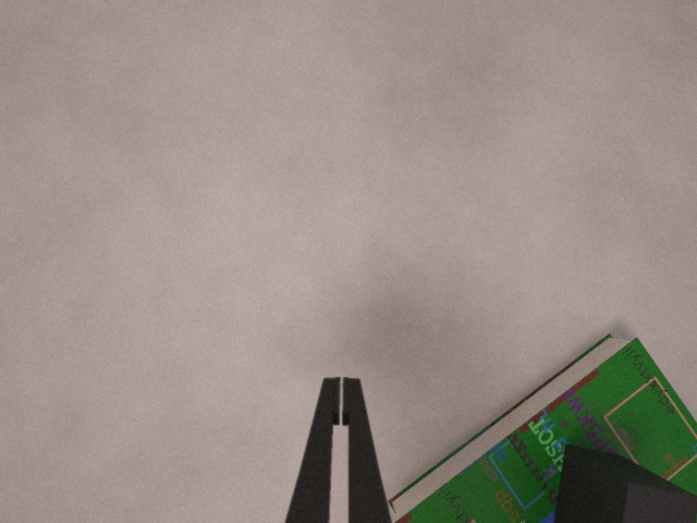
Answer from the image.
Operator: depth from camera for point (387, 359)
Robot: 21.9 cm.
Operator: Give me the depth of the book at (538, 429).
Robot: 20.1 cm.
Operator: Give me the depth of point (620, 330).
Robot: 23.1 cm.
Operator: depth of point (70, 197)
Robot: 21.6 cm.
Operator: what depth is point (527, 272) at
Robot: 23.0 cm.
